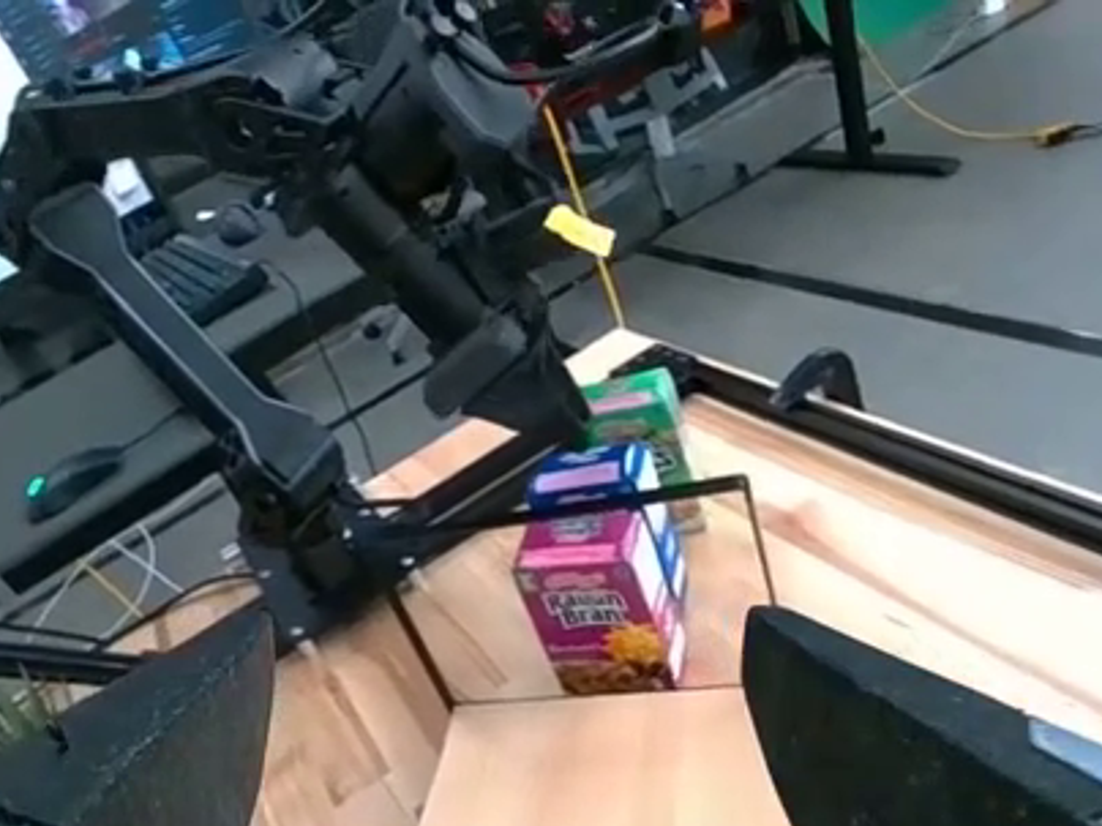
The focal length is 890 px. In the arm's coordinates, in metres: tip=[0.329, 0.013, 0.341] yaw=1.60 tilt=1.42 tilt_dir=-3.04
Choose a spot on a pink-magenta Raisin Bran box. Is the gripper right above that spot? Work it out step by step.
Pink-magenta Raisin Bran box: at (601, 603)
Spot straight below the gripper: below the picture
Gap right in the picture ~ -0.023 m
Gap up in the picture ~ 0.324 m
Picture right, in the arm's axes = (cos(yaw), sin(yaw)) = (cos(1.60), sin(1.60)) = (-0.029, 1.000)
Picture up, in the arm's axes = (-sin(yaw), cos(yaw)) = (-1.000, -0.029)
Move = gap right * picture right + gap up * picture up = -0.023 * (-0.029, 1.000) + 0.324 * (-1.000, -0.029) = (-0.323, -0.032) m
New position = tip + move = (0.329, 0.013) + (-0.323, -0.032) = (0.006, -0.019) m
Distance to move = sqrt((-0.323)**2 + (-0.032)**2) = 0.325 m
Lined up (within 0.02 m)? 0.325 >= 0.02, so no
